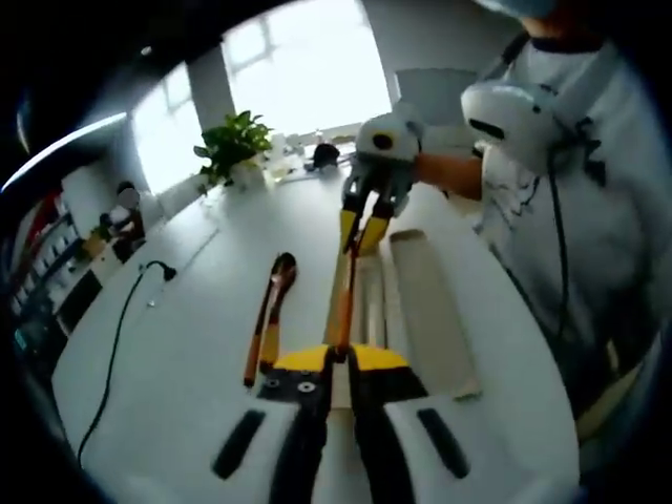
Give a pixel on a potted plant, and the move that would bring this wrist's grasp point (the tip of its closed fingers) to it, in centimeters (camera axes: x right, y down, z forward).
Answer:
(234, 141), offset (-45.7, -51.4, 65.0)

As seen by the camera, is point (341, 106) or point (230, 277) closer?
point (230, 277)

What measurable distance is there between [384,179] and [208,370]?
313mm

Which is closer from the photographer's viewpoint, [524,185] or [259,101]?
[524,185]

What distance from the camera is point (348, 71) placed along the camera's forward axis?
1.753 meters

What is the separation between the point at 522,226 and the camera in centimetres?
20.5

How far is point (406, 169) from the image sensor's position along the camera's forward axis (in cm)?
26.1

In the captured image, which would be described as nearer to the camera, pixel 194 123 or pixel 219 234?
pixel 219 234

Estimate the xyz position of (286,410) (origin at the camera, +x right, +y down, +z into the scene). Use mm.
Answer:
(-17, 49, 52)

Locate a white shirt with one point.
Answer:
[588, 210]

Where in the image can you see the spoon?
(284, 276)

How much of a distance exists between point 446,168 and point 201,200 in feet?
4.108

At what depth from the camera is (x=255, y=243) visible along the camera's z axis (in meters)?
0.411

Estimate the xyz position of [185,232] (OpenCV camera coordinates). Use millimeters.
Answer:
(-547, -60, 623)

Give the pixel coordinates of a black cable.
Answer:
(118, 326)

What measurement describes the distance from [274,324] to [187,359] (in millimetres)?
131

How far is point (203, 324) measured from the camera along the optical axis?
0.799 feet

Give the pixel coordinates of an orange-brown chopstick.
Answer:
(344, 293)

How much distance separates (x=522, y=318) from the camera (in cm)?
15.5

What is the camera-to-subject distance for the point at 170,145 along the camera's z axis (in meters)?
2.287

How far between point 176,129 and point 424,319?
3645 millimetres

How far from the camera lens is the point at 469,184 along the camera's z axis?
0.338 metres
